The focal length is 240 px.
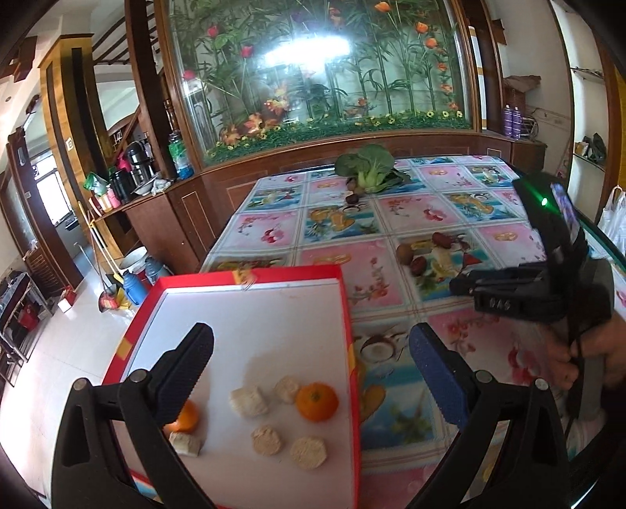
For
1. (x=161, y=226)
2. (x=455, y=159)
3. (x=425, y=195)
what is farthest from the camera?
(x=161, y=226)

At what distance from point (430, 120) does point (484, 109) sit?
49.0 cm

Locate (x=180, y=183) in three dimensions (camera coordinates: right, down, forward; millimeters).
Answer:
(-755, -432, 1202)

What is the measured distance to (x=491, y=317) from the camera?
0.192 meters

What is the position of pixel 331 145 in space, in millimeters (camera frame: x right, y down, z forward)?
(113, -592, 1172)

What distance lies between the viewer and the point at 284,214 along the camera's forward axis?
0.463 metres

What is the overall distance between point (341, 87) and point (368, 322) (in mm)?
1302

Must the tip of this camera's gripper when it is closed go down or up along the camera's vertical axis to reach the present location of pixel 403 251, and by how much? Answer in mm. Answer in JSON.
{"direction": "up", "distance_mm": 43}

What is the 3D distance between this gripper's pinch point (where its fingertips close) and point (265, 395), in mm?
103

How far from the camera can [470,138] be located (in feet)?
3.554

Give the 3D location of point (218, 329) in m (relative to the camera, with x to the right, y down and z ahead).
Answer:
(-0.101, 0.078, 0.245)

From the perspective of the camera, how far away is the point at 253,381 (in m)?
0.191

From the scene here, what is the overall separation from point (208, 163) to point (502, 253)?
4.772 ft

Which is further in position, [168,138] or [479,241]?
[168,138]

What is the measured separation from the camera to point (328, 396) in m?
0.151

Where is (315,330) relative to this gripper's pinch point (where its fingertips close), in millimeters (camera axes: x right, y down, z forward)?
(5, 37, 101)

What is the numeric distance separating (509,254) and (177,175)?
61.55 inches

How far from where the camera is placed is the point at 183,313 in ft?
0.879

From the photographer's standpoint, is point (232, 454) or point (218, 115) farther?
point (218, 115)

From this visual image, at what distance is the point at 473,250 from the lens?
27.9 centimetres

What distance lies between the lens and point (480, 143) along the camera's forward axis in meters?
1.078

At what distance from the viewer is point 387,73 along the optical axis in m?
1.001

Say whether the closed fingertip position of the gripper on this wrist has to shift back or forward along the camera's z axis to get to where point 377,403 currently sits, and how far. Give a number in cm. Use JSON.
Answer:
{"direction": "forward", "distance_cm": 3.1}

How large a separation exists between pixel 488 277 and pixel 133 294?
1.712 meters

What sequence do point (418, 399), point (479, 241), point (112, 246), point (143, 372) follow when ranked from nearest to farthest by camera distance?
point (143, 372), point (418, 399), point (479, 241), point (112, 246)

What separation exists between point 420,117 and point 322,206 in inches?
45.40
